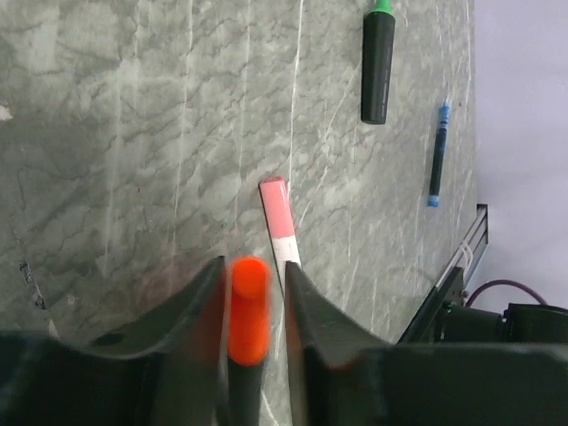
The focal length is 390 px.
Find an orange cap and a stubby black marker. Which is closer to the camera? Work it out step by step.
Orange cap: at (247, 347), depth ≈ 14.7 cm
Stubby black marker: at (378, 20), depth ≈ 26.7 cm
Compare the depths: 14.7 < 26.7
Answer: orange cap
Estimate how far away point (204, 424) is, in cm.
10.1
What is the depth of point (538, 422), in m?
0.030
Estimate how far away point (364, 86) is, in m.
0.276
